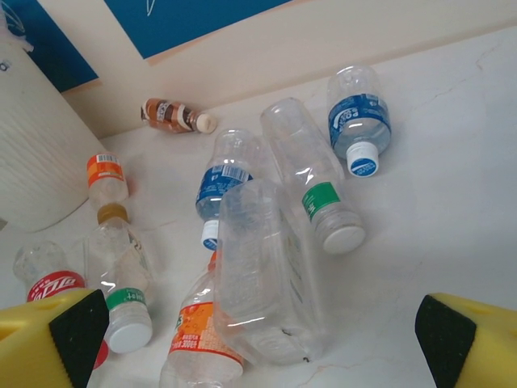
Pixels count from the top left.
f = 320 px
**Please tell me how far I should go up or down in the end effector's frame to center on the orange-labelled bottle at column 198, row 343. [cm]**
Move 13.2 cm down.

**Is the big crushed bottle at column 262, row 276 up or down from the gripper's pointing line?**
It's down in the gripper's frame.

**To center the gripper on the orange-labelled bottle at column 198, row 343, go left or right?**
My answer: left.

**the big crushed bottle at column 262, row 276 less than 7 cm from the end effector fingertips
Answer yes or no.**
No

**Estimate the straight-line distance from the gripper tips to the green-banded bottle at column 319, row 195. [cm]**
20.9 cm.

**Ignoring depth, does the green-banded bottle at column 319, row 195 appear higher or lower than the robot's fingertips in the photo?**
In the photo, the green-banded bottle at column 319, row 195 appears higher than the robot's fingertips.

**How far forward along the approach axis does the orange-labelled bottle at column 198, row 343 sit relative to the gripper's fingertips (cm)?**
Approximately 9.0 cm.

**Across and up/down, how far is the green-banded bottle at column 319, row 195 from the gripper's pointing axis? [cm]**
Go 5.4 cm right and 6.0 cm down.

